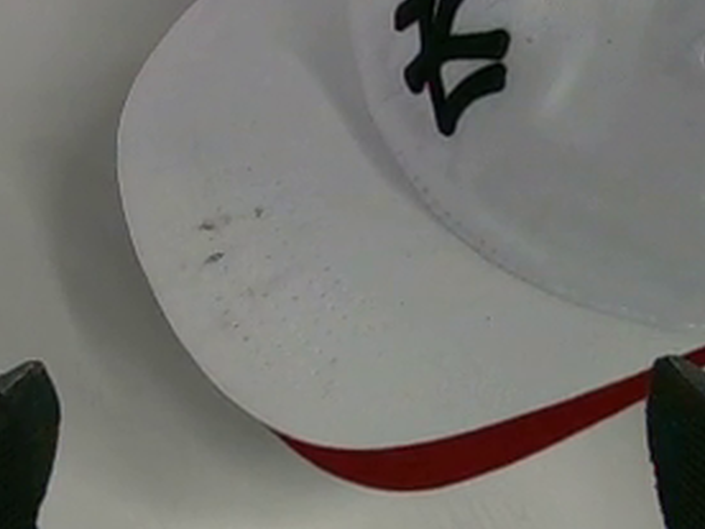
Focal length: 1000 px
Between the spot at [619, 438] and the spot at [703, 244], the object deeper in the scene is the spot at [619, 438].
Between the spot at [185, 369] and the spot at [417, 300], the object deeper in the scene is the spot at [185, 369].
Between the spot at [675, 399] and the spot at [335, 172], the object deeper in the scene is the spot at [335, 172].
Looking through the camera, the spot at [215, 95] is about 27.3cm away.
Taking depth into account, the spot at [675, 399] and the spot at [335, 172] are 13.7cm apart.
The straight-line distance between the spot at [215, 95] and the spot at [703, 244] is 13.4cm.
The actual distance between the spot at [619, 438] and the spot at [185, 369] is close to 19.2cm.
